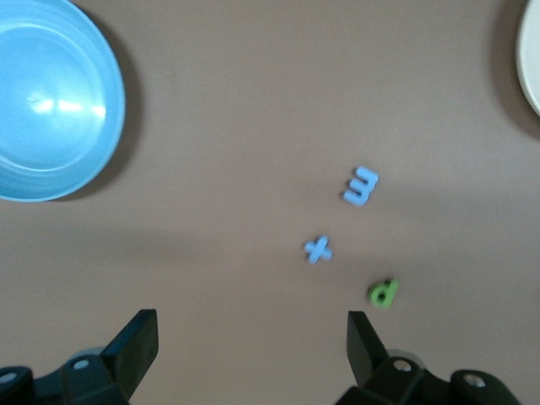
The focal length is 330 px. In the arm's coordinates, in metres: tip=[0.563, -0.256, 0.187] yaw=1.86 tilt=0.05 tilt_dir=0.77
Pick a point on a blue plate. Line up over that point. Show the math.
Blue plate: pixel (62, 97)
Spot straight below the gripper: (259, 241)
Gap right in the image ≈ -0.193 m
Gap up in the image ≈ 0.152 m
Image right, in the arm's axes = (cos(yaw), sin(yaw)) = (cos(1.86), sin(1.86)) = (-0.285, 0.958)
Image up, in the arm's axes = (-sin(yaw), cos(yaw)) = (-0.958, -0.285)
Move = gap right * image right + gap up * image up = -0.193 * (-0.285, 0.958) + 0.152 * (-0.958, -0.285) = (-0.091, -0.228) m
Target = tip + move = (0.563, -0.256) + (-0.091, -0.228) = (0.472, -0.484) m
Distance to move = sqrt((-0.091)^2 + (-0.228)^2) = 0.245 m
Lined up to begin with (within 0.02 m)? 0.245 >= 0.02, so no
